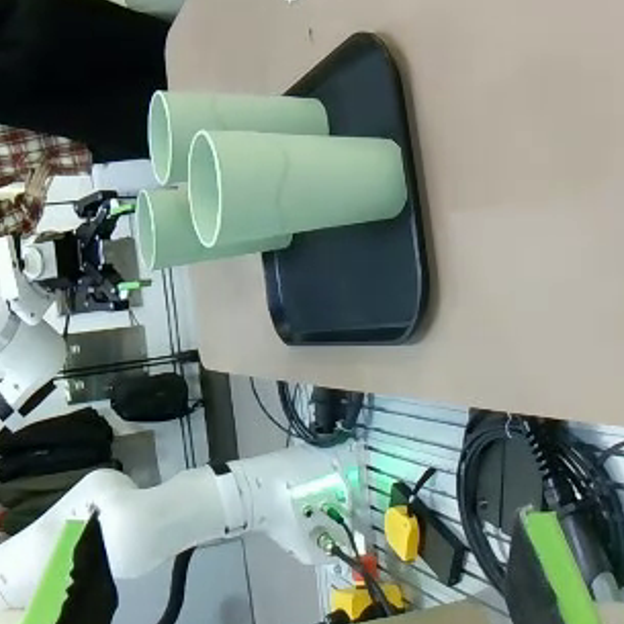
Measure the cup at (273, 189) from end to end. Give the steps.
Physical size ≈ 17.1 cm
Edge pixels: (189, 189), (406, 189)
Apparent size = 406 − 189 = 217 px
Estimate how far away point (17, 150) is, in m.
2.251
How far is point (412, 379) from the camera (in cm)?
60.6
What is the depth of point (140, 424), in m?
4.496
